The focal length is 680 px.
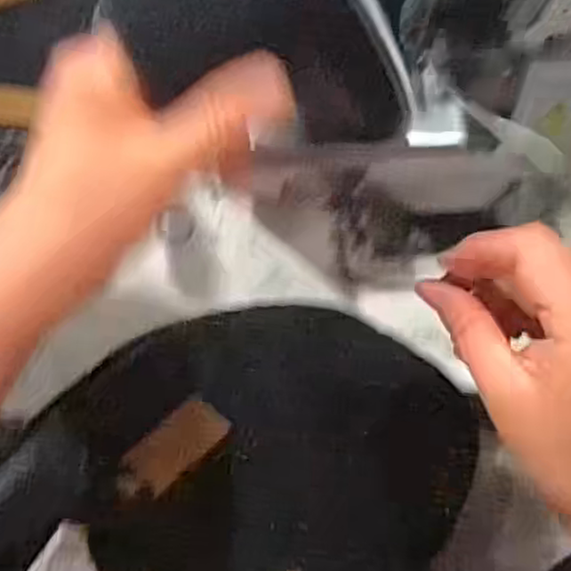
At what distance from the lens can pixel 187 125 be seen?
0.243 metres

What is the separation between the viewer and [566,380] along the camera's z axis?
0.270 meters

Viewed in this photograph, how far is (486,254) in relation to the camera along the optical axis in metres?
0.287

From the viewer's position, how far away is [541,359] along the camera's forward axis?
0.279 m

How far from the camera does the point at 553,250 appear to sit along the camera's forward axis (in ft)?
0.897

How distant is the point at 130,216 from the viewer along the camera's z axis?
9.81 inches

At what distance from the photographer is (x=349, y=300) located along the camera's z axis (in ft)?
1.375

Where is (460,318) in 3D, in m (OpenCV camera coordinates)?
(0.076, 0.011, 0.306)

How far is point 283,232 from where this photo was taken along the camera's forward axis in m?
0.433

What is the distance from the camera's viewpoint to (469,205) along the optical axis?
46.1 centimetres
